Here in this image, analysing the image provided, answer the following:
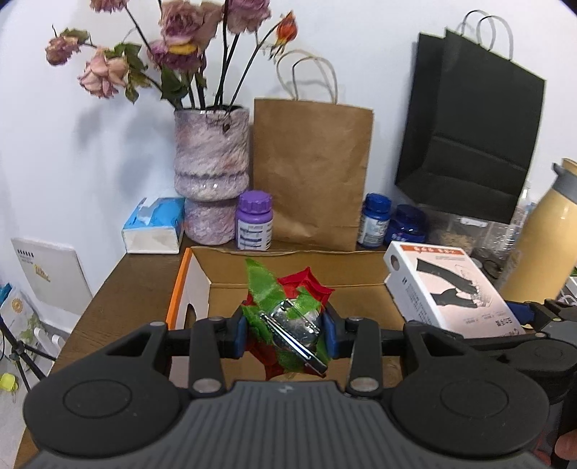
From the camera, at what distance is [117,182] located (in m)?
0.541

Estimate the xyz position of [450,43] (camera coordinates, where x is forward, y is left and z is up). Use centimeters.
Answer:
(29.1, -27.1, 32.5)

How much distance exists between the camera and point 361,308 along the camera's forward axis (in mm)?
384

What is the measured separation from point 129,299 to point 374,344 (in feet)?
1.228

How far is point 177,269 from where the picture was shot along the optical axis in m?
0.417

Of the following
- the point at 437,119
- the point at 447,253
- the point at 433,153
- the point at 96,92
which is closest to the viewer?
the point at 447,253

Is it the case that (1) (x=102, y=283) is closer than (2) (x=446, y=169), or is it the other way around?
(2) (x=446, y=169)

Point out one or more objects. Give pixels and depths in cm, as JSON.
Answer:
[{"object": "purple bottle", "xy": [253, 222], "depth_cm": 43.9}, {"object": "brown paper bag", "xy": [312, 170], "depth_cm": 44.6}, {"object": "tissue box", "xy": [153, 227], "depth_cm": 41.6}, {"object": "open cardboard box", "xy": [224, 278], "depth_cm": 38.5}]

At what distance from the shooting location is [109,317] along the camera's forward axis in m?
0.308

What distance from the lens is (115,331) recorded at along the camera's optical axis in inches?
11.48

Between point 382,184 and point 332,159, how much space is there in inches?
6.30

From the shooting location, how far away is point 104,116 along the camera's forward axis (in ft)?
1.495

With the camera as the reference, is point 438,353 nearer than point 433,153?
Yes

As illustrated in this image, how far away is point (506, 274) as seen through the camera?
15.28 inches

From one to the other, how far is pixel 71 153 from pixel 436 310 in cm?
77.7

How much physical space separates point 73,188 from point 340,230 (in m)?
0.686

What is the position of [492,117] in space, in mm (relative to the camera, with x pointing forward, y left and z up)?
(338, -367, 221)

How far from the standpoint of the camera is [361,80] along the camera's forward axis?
426mm
